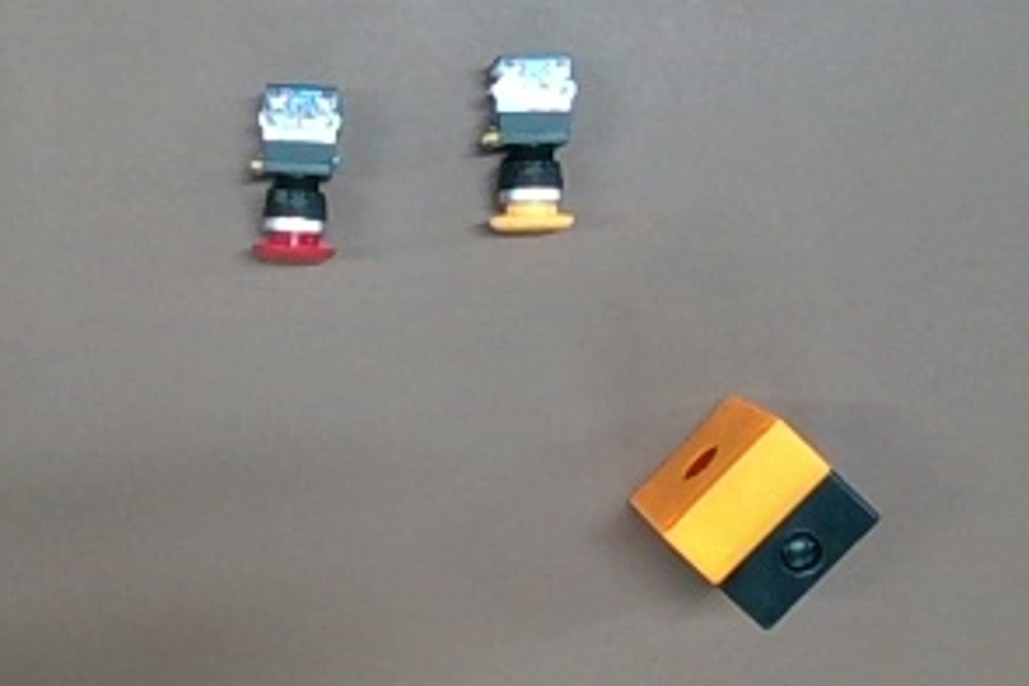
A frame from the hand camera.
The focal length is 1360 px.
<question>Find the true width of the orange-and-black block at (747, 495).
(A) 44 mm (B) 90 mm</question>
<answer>B</answer>
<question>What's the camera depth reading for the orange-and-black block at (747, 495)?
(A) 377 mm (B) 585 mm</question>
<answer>B</answer>
